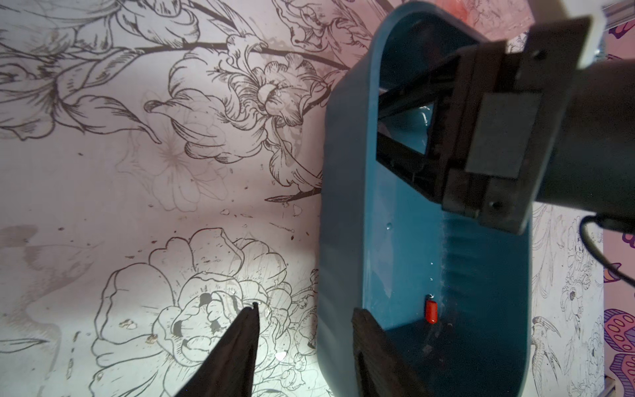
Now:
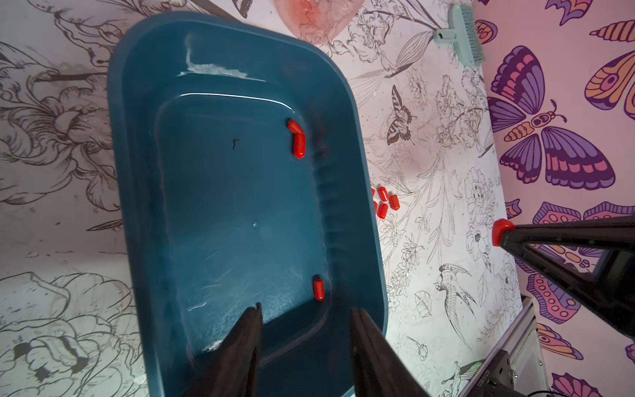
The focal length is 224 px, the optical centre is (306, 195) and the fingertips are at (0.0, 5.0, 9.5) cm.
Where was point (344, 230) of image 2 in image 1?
[476, 257]
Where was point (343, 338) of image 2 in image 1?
[461, 379]
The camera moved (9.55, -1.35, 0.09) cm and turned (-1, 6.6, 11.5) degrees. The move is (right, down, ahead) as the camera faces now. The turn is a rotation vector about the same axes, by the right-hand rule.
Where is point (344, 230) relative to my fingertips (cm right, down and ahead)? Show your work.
Same point in image 1: (476, 257)
Lens distortion: small
Corrected for the turn = (476, 257) rotated by (1, -6.6, -11.5) degrees = (446, 218)
Parallax in x = 446 - 344 = 102 px
Pixels from centre = 446 - 306 = 140 px
Depth = (focal length * move right - pixels from centre * move ahead) / parallax = (224 * 9.55 - 140 * 0.09) / 102 = (2139.2 - 12.6) / 102 = 2126.6 / 102 = 20.8 cm
Right of the camera ≈ 3.6 cm
Down from the camera ≈ 3.1 cm
From the fingertips = (right, down, depth) - fingertips = (3.6, 3.1, 20.8) - (0.0, 5.0, 9.5) = (3.6, -1.9, 11.3) cm
Would the fingertips close on that exact spot? no
